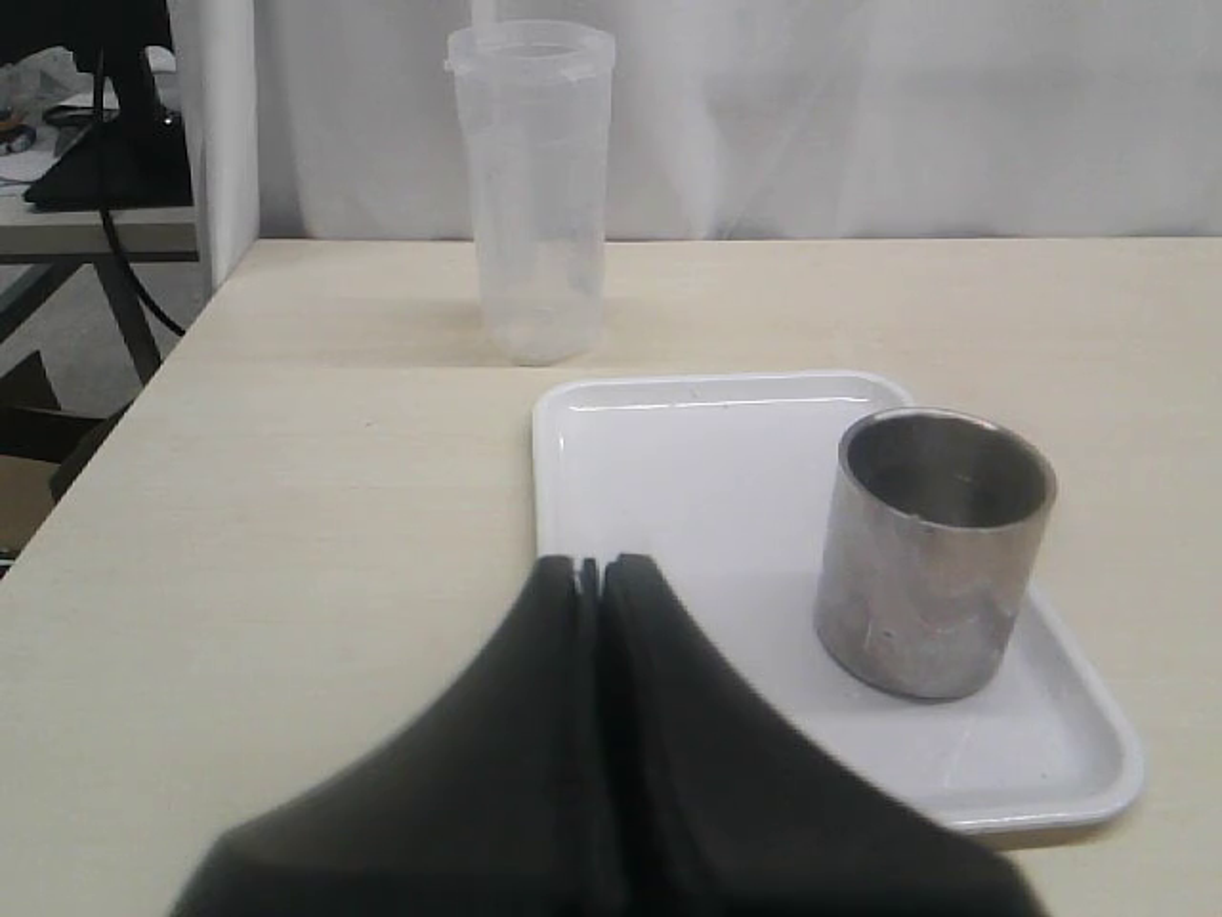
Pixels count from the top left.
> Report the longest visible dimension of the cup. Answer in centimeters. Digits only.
10.5
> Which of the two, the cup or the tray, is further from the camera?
tray
